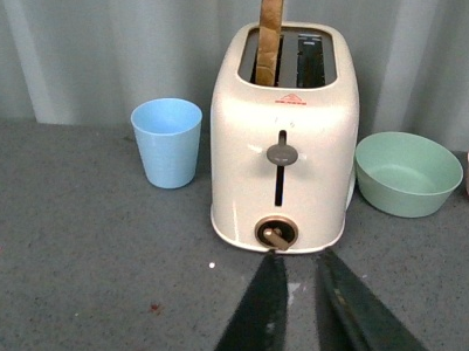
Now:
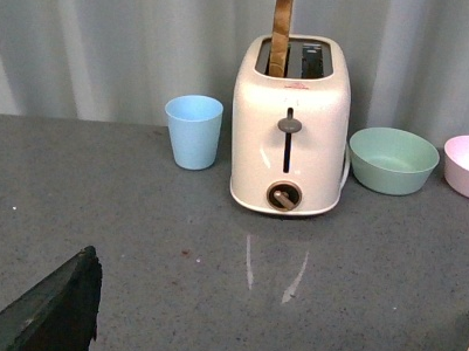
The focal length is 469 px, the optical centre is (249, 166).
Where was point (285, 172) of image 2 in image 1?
[278, 206]
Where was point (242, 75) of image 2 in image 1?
[222, 84]
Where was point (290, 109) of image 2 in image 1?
[283, 132]
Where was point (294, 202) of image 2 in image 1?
[288, 241]
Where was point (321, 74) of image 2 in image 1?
[321, 77]
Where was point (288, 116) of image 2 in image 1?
[280, 141]
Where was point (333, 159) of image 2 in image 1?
[336, 190]
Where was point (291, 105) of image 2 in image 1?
[284, 127]
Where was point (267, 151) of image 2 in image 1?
[254, 182]
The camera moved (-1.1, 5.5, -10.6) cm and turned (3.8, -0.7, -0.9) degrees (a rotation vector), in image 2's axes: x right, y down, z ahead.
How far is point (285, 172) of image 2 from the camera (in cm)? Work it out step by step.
Same point in image 1: (278, 206)
Lens distortion: small
Corrected for the turn = (278, 206) rotated by (-3.8, 0.7, 0.9) degrees = (283, 238)
Disparity in y = 238 - 172 = 66 px
Pixels from centre = 238 - 166 = 72 px
Depth = (focal length · move down - pixels from centre · move ahead) / disparity = (469 · 5.5 - 72 · (-10.6)) / 66 = (2579.5 - (-763.2)) / 66 = 3342.7 / 66 = 50.6 cm
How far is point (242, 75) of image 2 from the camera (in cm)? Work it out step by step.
Same point in image 1: (222, 84)
Lens distortion: small
Corrected for the turn = (222, 84) rotated by (-3.8, 0.7, 0.9) degrees = (229, 115)
Disparity in y = 115 - 75 = 40 px
Pixels from centre = 115 - 166 = -51 px
Depth = (focal length · move down - pixels from centre · move ahead) / disparity = (469 · 5.5 - (-51) · (-10.6)) / 40 = (2579.5 - 540.6) / 40 = 2038.9 / 40 = 51.0 cm
